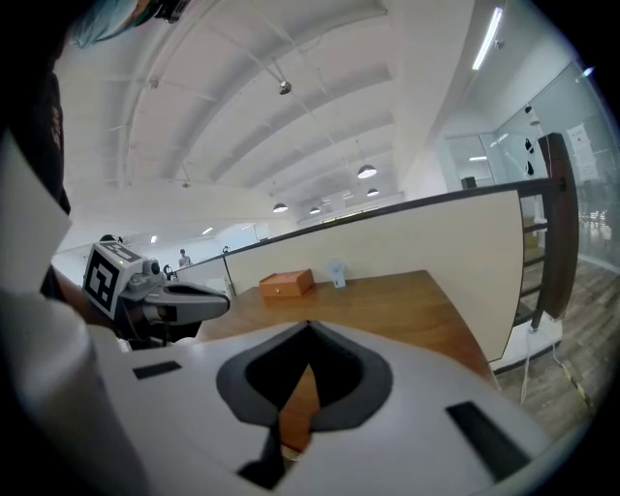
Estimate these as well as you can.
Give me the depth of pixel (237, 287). 106.6 centimeters
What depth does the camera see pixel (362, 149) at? 398.2 centimeters
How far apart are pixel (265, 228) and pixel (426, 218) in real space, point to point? 712.1 centimeters
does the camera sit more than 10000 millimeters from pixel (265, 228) Nope
